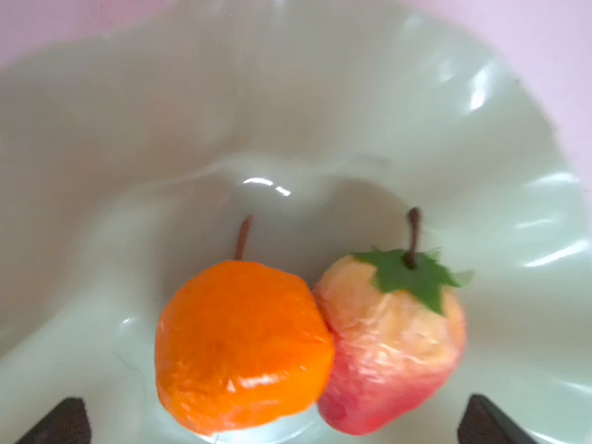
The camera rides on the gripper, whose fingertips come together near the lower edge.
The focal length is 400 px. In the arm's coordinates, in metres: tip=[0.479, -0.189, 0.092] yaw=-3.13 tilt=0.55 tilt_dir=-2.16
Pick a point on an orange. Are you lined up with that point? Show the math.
Orange: at (243, 343)
Where the gripper would land: (237, 382)
Offset right in the picture: about 0.002 m
Offset up in the picture: about 0.010 m
Picture right, in the arm's axes = (cos(yaw), sin(yaw)) = (cos(-3.13), sin(-3.13)) = (-1.000, -0.012)
Picture up, in the arm's axes = (-sin(yaw), cos(yaw)) = (0.012, -1.000)
Move = offset right * picture right + offset up * picture up = 0.002 * (-1.000, -0.012) + 0.010 * (0.012, -1.000) = (-0.002, -0.010) m
Target = tip + move = (0.479, -0.189) + (-0.002, -0.010) = (0.477, -0.199) m
Length of the move = sqrt((-0.002)^2 + (-0.010)^2) = 0.010 m
Lined up (within 0.02 m)? 0.010 < 0.02, so yes
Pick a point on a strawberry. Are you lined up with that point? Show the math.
Strawberry: at (386, 294)
Where the gripper would land: (237, 382)
Offset right in the picture: about 0.055 m
Offset up in the picture: about 0.018 m
Picture right, in the arm's axes = (cos(yaw), sin(yaw)) = (cos(-3.13), sin(-3.13)) = (-1.000, -0.012)
Picture up, in the arm's axes = (-sin(yaw), cos(yaw)) = (0.012, -1.000)
Move = offset right * picture right + offset up * picture up = 0.055 * (-1.000, -0.012) + 0.018 * (0.012, -1.000) = (-0.055, -0.019) m
Target = tip + move = (0.479, -0.189) + (-0.055, -0.019) = (0.424, -0.208) m
Length of the move = sqrt((-0.055)^2 + (-0.019)^2) = 0.058 m
Lined up (within 0.02 m)? 0.058 >= 0.02, so no
